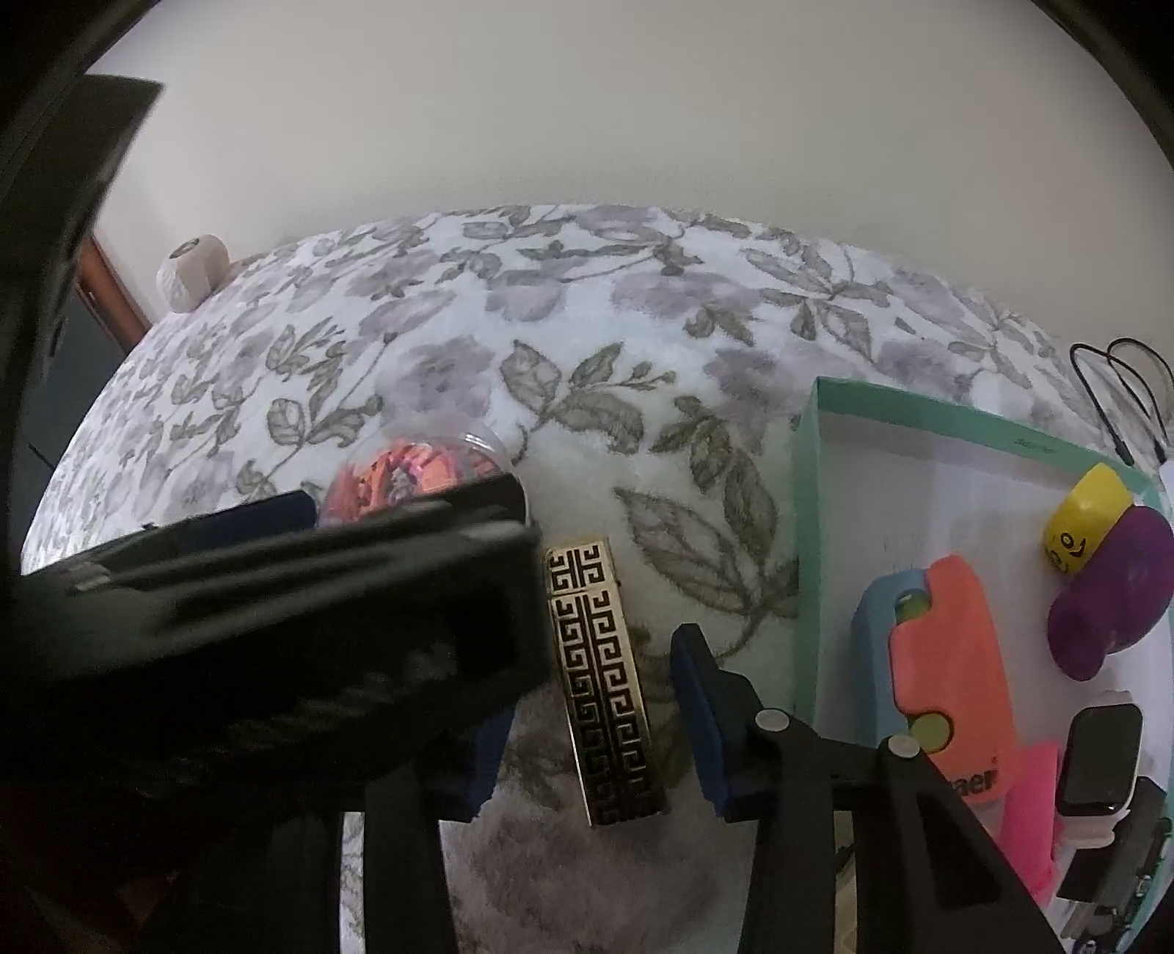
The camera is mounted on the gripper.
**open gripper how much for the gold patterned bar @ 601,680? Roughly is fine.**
2 centimetres

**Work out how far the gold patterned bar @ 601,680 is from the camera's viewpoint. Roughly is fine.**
11 centimetres

